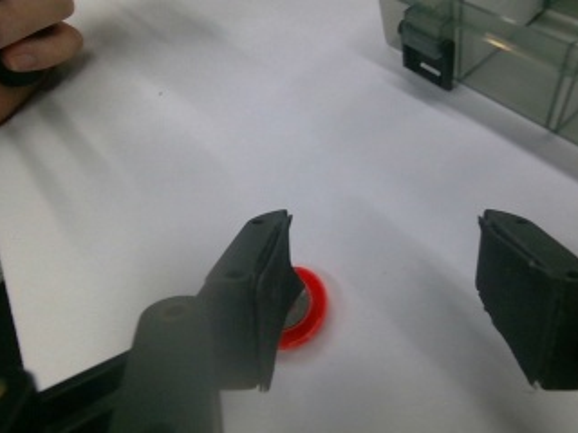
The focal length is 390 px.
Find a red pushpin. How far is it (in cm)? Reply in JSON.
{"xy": [306, 314], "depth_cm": 13.0}
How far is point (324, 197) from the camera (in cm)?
16.4
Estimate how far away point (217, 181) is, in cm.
18.1
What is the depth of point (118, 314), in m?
0.157
